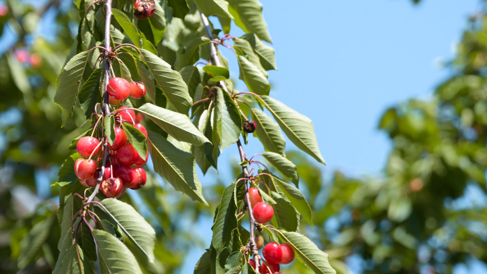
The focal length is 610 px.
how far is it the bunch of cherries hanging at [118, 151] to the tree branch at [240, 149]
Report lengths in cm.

approx 17.1 centimeters

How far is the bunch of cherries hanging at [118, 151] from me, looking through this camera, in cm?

The camera is 56.3 centimeters from the bunch of cherries hanging at [118, 151].

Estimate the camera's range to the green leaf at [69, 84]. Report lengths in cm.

I'd estimate 61.5 centimeters.

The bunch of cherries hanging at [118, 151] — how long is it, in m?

I make the bunch of cherries hanging at [118, 151] about 0.106 meters.

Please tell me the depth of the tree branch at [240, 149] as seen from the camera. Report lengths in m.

0.693 meters from the camera.

